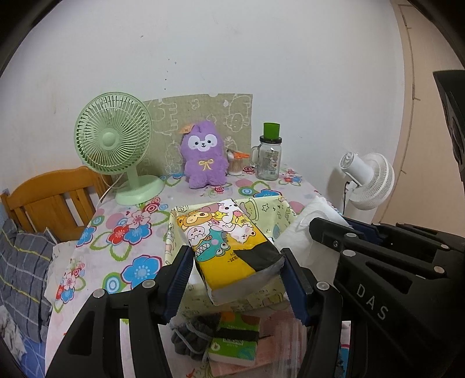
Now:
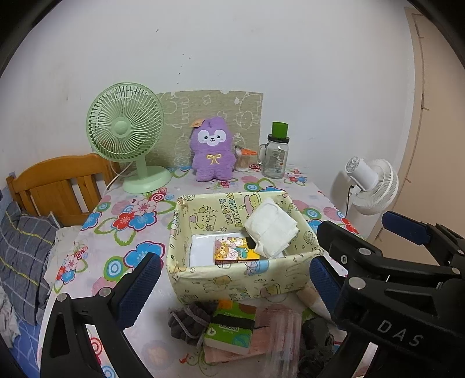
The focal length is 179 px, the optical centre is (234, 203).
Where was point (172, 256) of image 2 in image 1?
hidden
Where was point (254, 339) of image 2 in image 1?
[259, 350]
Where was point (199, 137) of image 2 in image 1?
[190, 144]
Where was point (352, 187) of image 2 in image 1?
[348, 184]
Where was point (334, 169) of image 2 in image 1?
[329, 166]
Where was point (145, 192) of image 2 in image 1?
[139, 204]
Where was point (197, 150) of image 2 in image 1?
[188, 157]
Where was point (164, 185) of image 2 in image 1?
[157, 194]
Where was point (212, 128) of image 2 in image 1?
[202, 133]
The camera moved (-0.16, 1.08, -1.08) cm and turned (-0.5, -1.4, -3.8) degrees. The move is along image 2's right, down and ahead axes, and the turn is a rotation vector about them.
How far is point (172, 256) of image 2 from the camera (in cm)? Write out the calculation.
Match in image 1: hidden, so can't triangulate
Depth by eye ≈ 19.1 cm
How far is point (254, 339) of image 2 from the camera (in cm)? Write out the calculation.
Match in image 1: (259, 350)
Lens distortion: too large to triangulate
Depth by eye ≈ 18.3 cm
